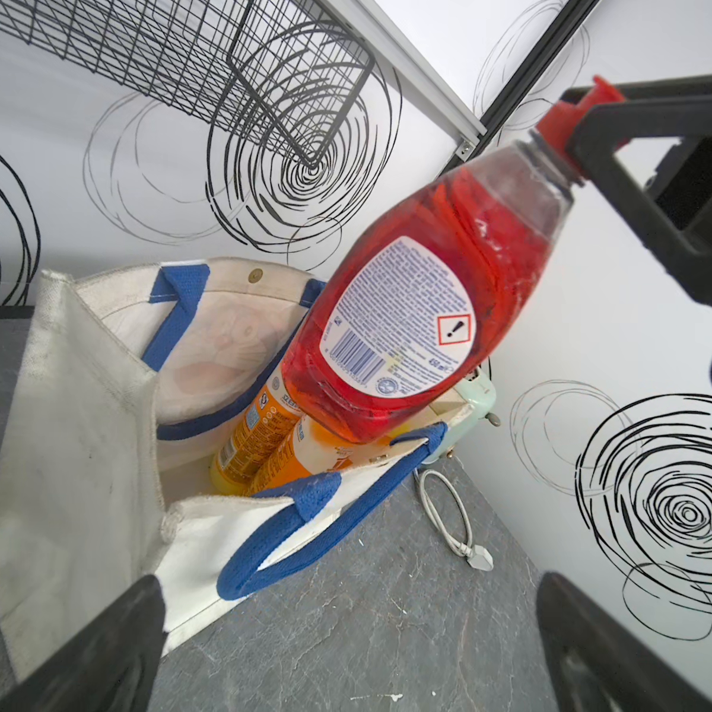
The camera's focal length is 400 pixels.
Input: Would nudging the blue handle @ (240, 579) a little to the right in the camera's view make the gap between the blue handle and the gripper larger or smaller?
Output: smaller
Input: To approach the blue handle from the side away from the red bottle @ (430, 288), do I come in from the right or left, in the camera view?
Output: left
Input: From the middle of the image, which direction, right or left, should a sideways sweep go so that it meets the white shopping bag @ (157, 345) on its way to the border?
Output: left
